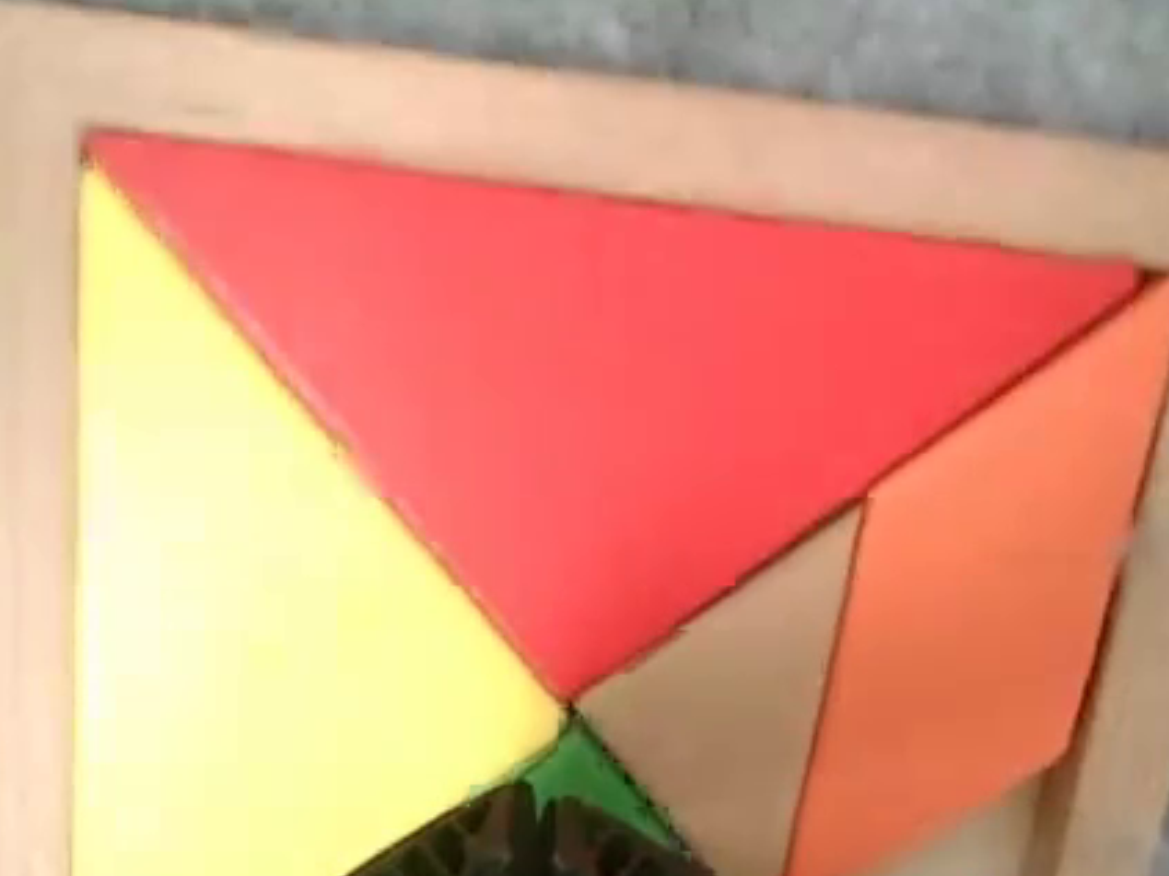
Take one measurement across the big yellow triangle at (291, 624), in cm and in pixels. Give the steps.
Physical span ≈ 4.3 cm
Edges: (76, 621), (496, 627)
Span in the image = sqrt((496 - 76)^2 + (627 - 621)^2) = 420 px
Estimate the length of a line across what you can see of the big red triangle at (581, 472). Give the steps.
Physical span ≈ 4.8 cm
Edges: (553, 690), (618, 200)
Span in the image = sqrt((618 - 553)^2 + (690 - 200)^2) = 494 px
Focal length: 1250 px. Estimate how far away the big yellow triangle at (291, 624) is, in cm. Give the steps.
Distance = focal length * physical span / span in the image = 1250 * 4.3 / 420 = 12.8 cm
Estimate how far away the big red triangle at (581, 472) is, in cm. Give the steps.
Distance = focal length * physical span / span in the image = 1250 * 4.8 / 494 = 12.1 cm
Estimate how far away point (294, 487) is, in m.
0.123
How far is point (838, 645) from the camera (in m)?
0.126
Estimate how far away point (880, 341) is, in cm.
11.8
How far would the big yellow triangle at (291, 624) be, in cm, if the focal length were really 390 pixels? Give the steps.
Distance = focal length * physical span / span in the image = 390 * 4.3 / 420 = 4.0 cm
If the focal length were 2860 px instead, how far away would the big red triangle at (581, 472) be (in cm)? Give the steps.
Distance = focal length * physical span / span in the image = 2860 * 4.8 / 494 = 27.8 cm
